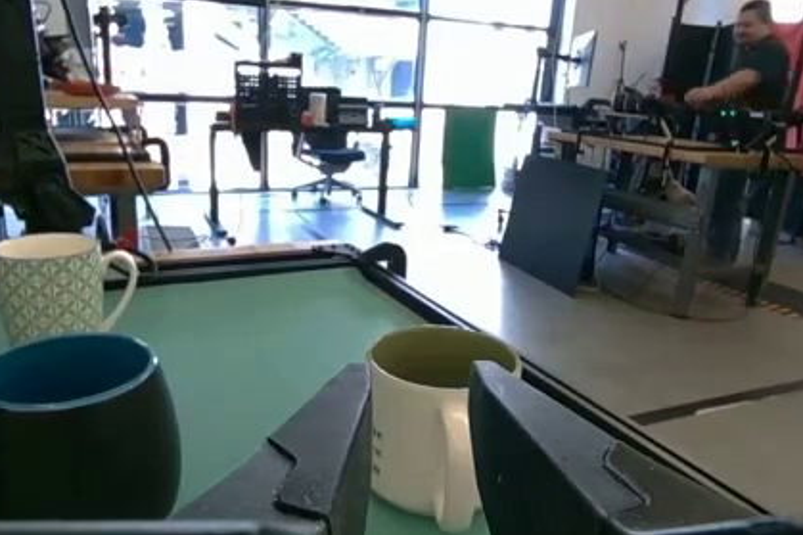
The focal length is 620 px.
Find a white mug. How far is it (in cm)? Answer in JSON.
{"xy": [422, 357], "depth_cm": 41.3}
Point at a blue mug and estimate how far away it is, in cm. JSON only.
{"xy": [64, 443], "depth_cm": 25.3}
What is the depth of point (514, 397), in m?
0.09
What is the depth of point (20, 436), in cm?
24.8
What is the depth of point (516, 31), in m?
4.85
